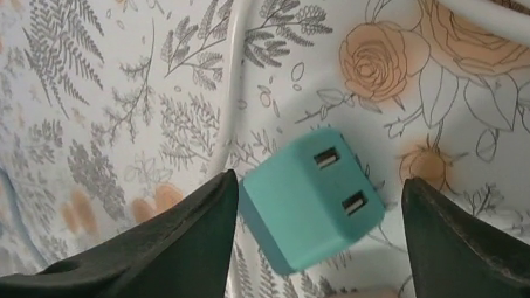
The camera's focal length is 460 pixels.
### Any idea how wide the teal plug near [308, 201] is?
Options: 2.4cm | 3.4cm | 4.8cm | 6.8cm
4.8cm

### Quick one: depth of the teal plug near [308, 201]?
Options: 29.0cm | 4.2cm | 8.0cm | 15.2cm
15.2cm

